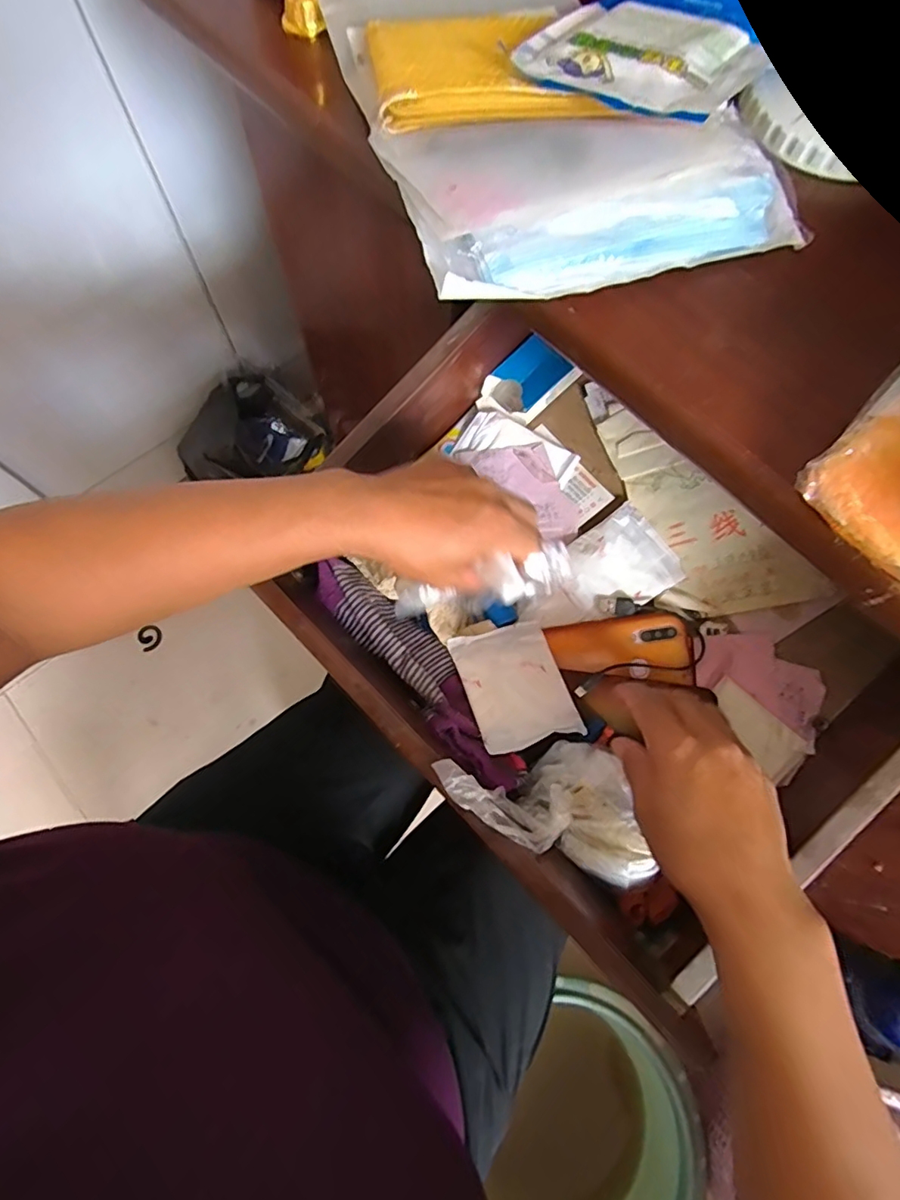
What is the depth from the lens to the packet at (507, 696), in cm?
39.0
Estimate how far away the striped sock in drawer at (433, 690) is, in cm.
38.6
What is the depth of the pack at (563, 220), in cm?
29.5
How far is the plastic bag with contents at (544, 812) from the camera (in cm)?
33.9
